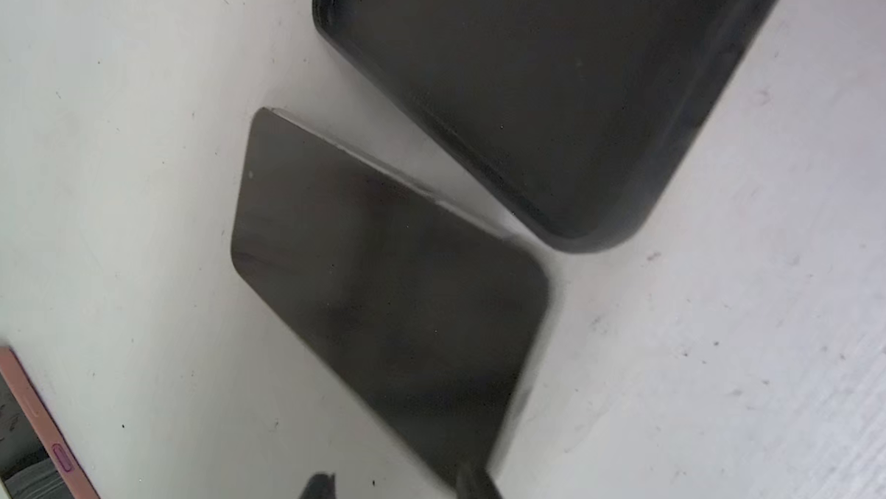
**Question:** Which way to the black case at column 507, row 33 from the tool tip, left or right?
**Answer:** Hmm, right.

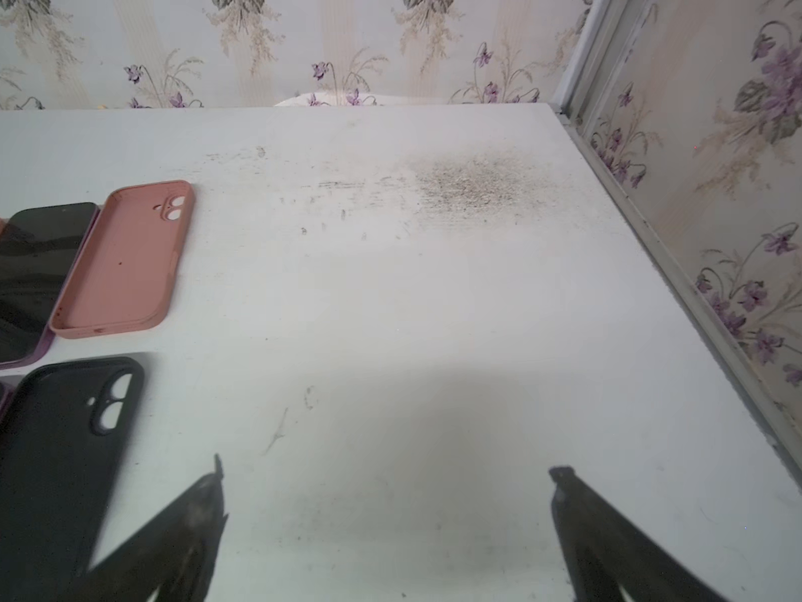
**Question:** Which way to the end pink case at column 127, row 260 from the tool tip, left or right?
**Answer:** Hmm, left.

